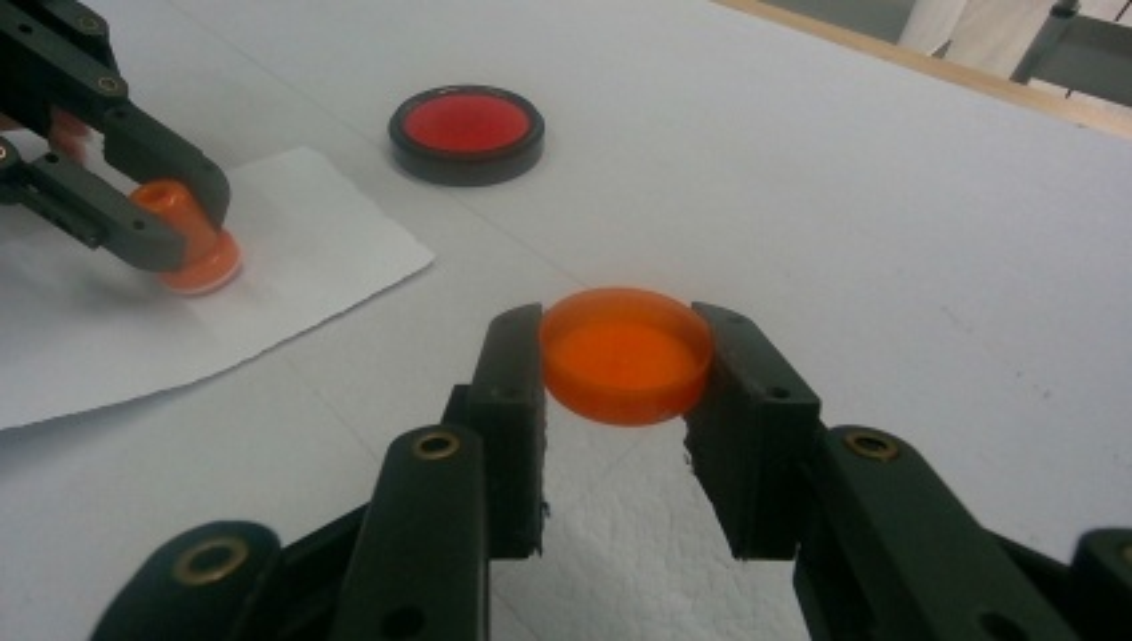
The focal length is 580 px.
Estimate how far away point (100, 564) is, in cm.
13.2
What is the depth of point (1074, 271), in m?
0.23
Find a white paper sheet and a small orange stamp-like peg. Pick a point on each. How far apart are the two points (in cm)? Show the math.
White paper sheet: at (108, 340), depth ≈ 17.7 cm
Small orange stamp-like peg: at (164, 196), depth ≈ 17.9 cm
Offset across the image ≈ 4.7 cm
Depth offset = 17.9 − 17.7 = 0.2 cm
Distance = √(offset across the image² + depth offset²) = √(4.7² + 0.2²) = 4.7 cm
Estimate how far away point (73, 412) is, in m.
0.16
